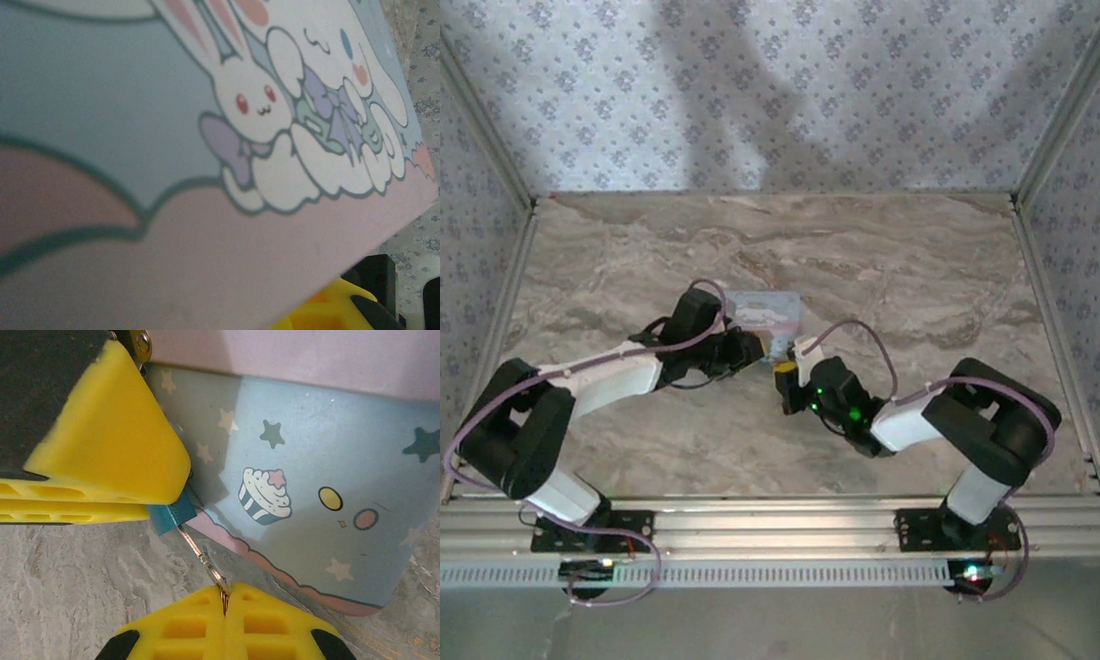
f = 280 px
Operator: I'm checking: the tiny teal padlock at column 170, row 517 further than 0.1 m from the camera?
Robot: No.
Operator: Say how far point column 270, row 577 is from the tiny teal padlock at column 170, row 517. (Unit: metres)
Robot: My estimate is 0.081 m.
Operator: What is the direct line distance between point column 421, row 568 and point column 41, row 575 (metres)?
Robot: Around 0.220 m.
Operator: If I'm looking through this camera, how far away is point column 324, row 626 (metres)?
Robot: Point column 324, row 626 sits about 0.064 m away.
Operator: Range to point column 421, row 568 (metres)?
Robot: Looks like 0.127 m.
